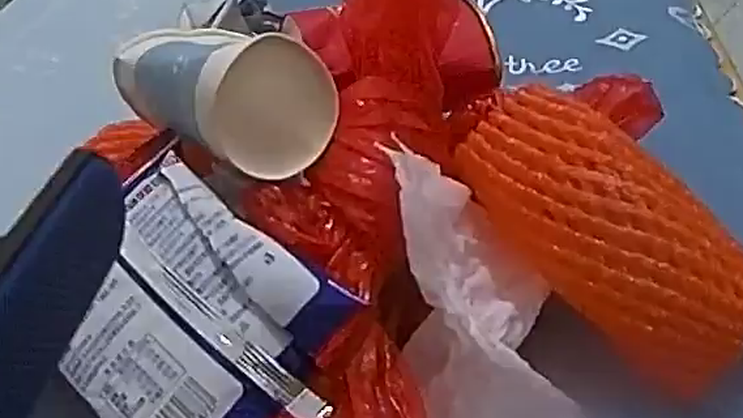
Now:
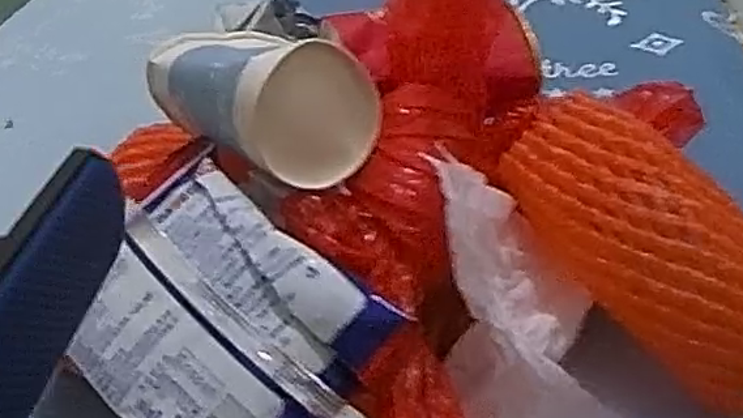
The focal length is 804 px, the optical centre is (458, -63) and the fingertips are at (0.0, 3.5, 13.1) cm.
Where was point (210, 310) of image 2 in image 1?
[172, 297]
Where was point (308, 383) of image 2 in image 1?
[267, 367]
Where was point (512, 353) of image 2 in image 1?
[467, 338]
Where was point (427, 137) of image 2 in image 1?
[383, 128]
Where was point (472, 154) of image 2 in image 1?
[427, 145]
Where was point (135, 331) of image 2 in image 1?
[101, 317]
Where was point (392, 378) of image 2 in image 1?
[348, 361]
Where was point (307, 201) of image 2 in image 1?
[267, 191]
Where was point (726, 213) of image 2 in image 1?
[680, 201]
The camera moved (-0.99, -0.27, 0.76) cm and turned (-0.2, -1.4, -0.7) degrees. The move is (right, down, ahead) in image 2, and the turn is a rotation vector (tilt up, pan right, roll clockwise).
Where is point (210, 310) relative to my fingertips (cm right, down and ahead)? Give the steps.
Match in image 1: (172, 297)
Lens distortion: noticeable, but triangulation still works here
Corrected for the turn = (172, 297) rotated by (0.2, 1.4, 0.7) degrees = (190, 287)
Shift in y = 287 - 310 = -23 px
Pixels from centre = 287 - (-63) = 350 px
Depth = (focal length * move down - pixels from centre * move ahead) / shift = (804 * (-0.27) - 350 * 0.76) / (-23) = (-217.08 - 266) / (-23) = -483.08 / (-23) = 21.0 cm
Right of the camera ≈ -7.3 cm
Down from the camera ≈ 11.0 cm
Offset = (right, down, depth) - fingertips = (-7.3, 11.0, 21.0) - (0.0, 3.5, 13.1) = (-7.3, 7.5, 7.9) cm
Between the fingers? no
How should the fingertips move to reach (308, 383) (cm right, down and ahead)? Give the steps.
Match in image 1: (267, 367)
Lens distortion: too large to triangulate
Depth by eye ≈ 20.3 cm
Right of the camera ≈ -4.3 cm
Down from the camera ≈ 12.9 cm
Offset = (right, down, depth) - fingertips = (-4.3, 12.9, 20.3) - (0.0, 3.5, 13.1) = (-4.3, 9.4, 7.2) cm
Between the fingers? no
